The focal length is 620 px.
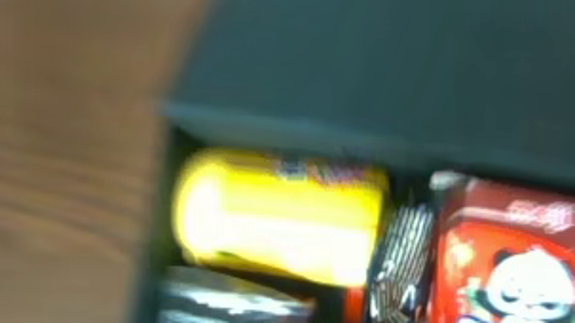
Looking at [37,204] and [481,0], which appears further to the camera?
[37,204]

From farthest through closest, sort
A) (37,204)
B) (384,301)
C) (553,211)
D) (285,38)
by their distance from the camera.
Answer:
(37,204) → (285,38) → (384,301) → (553,211)

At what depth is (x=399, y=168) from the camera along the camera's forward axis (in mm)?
259

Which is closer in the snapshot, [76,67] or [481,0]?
[481,0]

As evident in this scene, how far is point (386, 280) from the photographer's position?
0.26m

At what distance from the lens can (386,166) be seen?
0.857ft

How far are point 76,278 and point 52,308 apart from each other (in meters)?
0.02

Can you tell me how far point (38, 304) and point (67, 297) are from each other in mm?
18

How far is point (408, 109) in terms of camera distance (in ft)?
0.82

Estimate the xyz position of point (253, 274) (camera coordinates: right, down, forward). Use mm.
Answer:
(-15, 52, 279)

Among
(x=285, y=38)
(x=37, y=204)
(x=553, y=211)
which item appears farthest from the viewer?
(x=37, y=204)

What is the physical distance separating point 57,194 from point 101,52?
0.09 m

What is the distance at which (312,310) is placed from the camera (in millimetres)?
275

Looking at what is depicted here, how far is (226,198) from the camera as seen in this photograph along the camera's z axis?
0.27 meters

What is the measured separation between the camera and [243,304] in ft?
0.84

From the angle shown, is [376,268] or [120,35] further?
[120,35]

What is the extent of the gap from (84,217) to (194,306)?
0.401ft

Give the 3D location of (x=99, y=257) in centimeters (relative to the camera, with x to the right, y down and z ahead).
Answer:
(-10.3, 5.4, 34.5)

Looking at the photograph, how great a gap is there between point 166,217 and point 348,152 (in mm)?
89

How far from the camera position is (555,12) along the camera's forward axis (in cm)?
27.2

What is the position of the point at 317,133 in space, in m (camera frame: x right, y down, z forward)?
(0.013, -0.011, 0.251)

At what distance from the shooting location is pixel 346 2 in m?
0.29

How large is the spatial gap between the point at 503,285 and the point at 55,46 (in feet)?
0.94
